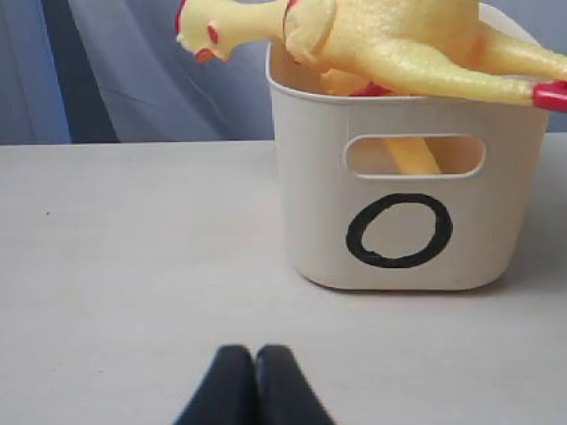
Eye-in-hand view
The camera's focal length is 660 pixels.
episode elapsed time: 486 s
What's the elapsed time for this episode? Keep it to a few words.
486 s
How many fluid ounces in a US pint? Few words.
16 fluid ounces
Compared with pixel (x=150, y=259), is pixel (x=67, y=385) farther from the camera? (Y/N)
N.
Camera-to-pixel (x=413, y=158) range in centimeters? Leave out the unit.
45.1
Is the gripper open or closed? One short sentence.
The gripper looks closed, with its two dark tips nearly together.
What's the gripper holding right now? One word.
Nothing
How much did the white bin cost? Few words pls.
Can't tell from the photo.
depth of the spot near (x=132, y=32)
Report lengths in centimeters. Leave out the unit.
100.1
